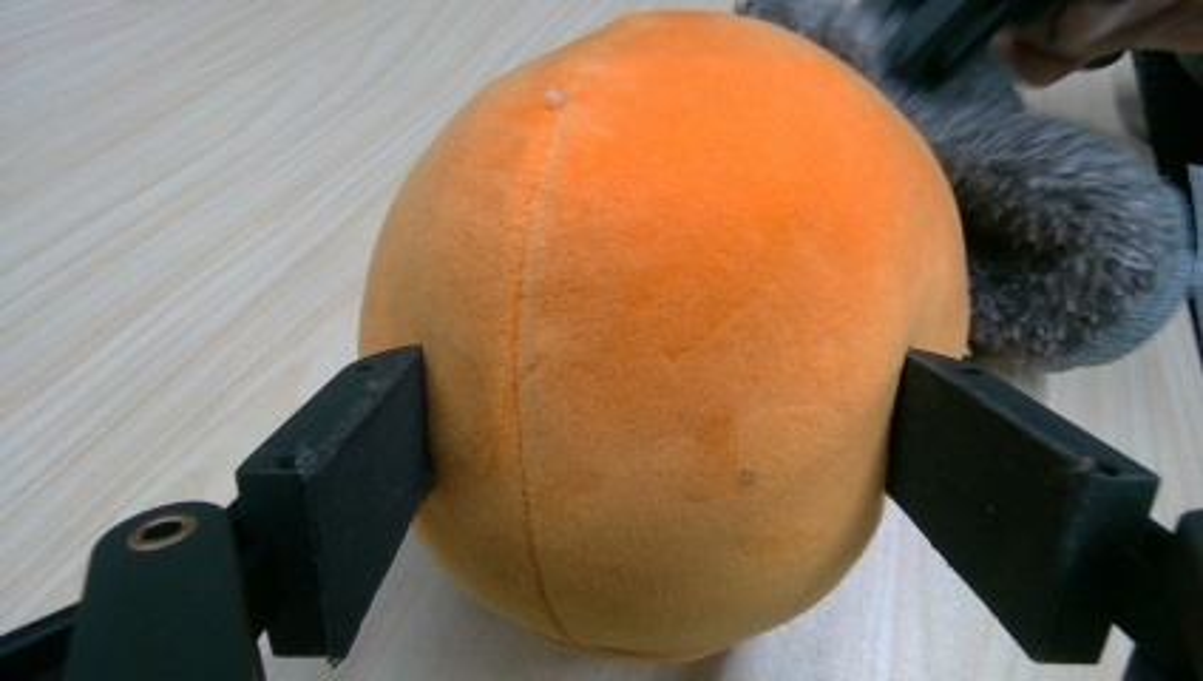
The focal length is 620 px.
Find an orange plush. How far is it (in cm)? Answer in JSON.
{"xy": [665, 276], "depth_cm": 7.8}
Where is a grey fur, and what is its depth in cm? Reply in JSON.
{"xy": [1076, 219], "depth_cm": 15.2}
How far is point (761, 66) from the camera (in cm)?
8.7
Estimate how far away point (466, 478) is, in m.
0.087
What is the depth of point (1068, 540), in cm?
6.4
